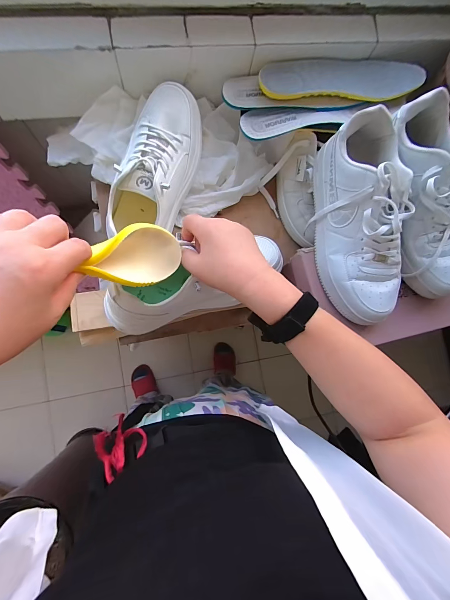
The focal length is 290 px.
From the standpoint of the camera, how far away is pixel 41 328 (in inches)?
8.80

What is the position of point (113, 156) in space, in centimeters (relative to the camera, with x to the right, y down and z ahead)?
(-17.6, -22.8, 45.5)

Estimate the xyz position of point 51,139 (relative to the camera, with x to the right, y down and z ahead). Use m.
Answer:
(-0.295, -0.272, 0.488)

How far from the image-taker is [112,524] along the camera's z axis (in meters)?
0.226

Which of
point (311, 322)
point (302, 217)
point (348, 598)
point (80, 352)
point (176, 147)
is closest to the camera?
point (348, 598)

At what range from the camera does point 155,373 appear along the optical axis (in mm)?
1253

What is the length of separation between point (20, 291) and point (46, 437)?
4.063 feet

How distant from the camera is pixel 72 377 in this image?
3.917 feet

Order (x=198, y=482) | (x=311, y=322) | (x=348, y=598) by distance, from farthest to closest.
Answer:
(x=311, y=322) > (x=198, y=482) > (x=348, y=598)

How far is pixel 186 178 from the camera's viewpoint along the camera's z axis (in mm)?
461

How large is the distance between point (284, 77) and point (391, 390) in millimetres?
478

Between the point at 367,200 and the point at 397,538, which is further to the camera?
the point at 367,200

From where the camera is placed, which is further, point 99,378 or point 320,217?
point 99,378

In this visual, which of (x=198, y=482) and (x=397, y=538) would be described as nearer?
(x=397, y=538)

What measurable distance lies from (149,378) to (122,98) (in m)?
1.027

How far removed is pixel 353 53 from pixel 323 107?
0.109 meters

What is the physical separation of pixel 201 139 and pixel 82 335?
374 mm

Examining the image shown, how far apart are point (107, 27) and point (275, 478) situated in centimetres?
56.9

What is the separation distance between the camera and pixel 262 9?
0.416m

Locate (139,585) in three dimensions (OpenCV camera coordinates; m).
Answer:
(-0.051, 0.172, 0.172)

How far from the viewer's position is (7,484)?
109.5 cm

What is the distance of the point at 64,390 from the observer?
3.882ft

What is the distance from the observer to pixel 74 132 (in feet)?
1.482
